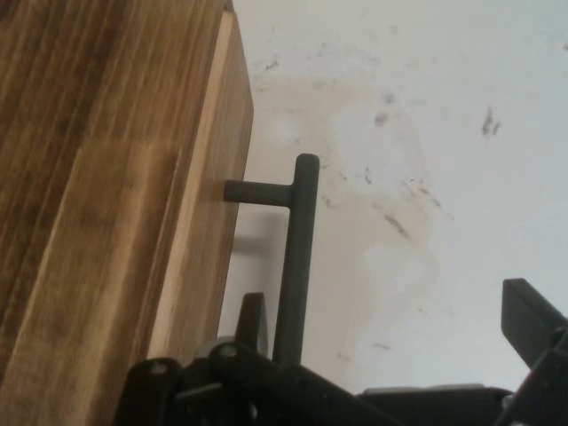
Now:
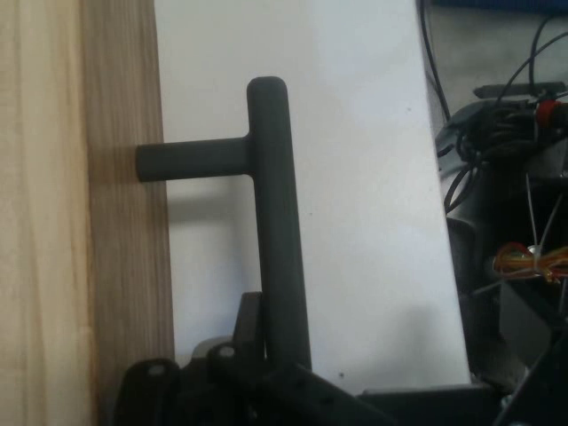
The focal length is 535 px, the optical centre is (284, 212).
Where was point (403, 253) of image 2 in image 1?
out of view
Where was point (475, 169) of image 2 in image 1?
out of view
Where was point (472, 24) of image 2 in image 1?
out of view
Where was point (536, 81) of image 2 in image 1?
out of view
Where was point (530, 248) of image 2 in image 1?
out of view
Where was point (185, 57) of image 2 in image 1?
[552, 171]
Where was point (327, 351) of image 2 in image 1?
out of view
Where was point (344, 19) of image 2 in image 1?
out of view
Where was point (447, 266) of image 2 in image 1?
out of view
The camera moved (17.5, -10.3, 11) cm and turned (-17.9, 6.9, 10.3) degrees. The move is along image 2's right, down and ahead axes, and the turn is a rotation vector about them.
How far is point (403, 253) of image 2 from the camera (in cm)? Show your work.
In image 1: out of view, so can't triangulate
Estimated depth ≈ 25.3 cm
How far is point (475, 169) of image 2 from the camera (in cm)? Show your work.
In image 1: out of view, so can't triangulate
Estimated depth ≈ 64.9 cm
